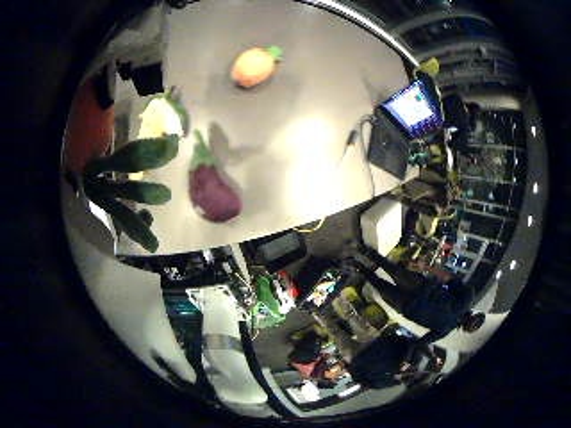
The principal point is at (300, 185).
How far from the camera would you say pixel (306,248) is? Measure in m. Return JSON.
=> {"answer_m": 1.031}
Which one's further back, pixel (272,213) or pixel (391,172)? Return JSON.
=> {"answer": "pixel (391,172)"}
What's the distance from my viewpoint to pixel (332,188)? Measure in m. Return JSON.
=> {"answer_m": 0.440}
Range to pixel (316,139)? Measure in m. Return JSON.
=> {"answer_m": 0.396}
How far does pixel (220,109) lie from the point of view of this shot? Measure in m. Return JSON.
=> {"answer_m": 0.275}
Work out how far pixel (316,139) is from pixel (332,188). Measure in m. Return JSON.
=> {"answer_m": 0.165}
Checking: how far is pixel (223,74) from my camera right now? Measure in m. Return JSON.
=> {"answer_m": 0.261}
